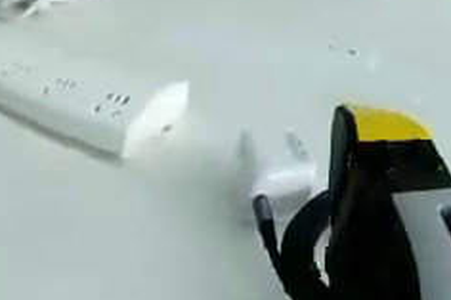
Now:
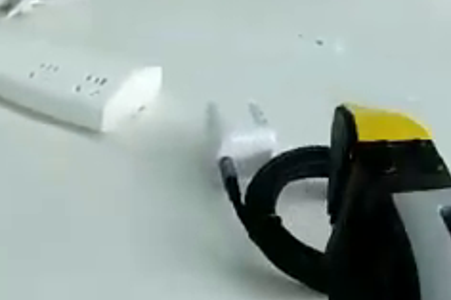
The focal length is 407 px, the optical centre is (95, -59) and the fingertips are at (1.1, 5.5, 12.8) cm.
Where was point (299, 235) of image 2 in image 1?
[327, 279]
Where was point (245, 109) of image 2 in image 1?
[282, 140]
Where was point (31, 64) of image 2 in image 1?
[46, 78]
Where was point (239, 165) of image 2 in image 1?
[275, 205]
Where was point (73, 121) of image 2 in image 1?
[92, 143]
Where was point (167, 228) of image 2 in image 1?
[190, 271]
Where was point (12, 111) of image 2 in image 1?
[26, 128]
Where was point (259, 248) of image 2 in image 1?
out of view
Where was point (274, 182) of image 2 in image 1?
[312, 226]
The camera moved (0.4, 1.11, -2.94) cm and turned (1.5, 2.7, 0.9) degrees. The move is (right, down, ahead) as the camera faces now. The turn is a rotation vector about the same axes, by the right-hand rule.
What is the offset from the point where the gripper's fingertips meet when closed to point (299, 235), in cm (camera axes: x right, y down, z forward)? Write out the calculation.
Same point in image 1: (327, 279)
Lens distortion: too large to triangulate
Estimated depth ≈ 13.9 cm
Right of the camera ≈ 9.9 cm
Down from the camera ≈ 14.2 cm
Offset = (right, down, depth) − fingertips = (9.9, 14.2, 13.9) − (1.1, 5.5, 12.8) = (8.8, 8.7, 1.1) cm
Would the fingertips close on that exact spot? no
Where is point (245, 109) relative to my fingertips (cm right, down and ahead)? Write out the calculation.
Same point in image 1: (282, 140)
Lens distortion: too large to triangulate
Estimated depth ≈ 21.5 cm
Right of the camera ≈ 8.9 cm
Down from the camera ≈ 10.0 cm
Offset = (right, down, depth) − fingertips = (8.9, 10.0, 21.5) − (1.1, 5.5, 12.8) = (7.8, 4.5, 8.7) cm
Would the fingertips close on that exact spot? no
